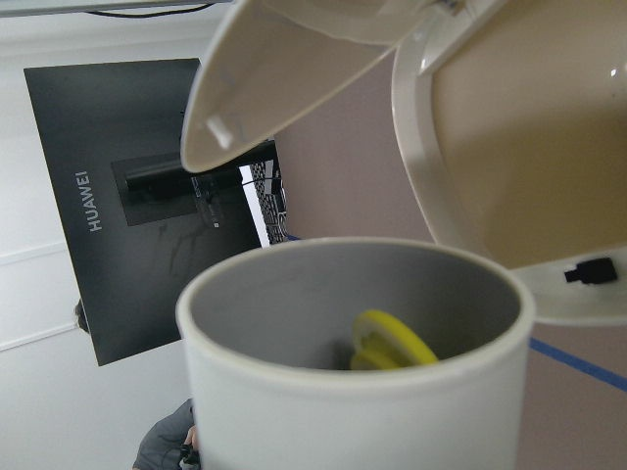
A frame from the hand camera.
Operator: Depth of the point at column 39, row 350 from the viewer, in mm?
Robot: Roughly 2349 mm
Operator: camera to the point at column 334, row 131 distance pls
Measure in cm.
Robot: Roughly 54.8 cm
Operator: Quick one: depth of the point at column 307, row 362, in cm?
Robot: Roughly 15.0 cm
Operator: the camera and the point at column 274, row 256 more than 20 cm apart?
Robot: No
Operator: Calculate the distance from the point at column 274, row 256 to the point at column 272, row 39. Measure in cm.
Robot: Roughly 6.5 cm
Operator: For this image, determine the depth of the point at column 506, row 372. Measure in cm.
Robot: Roughly 9.6 cm
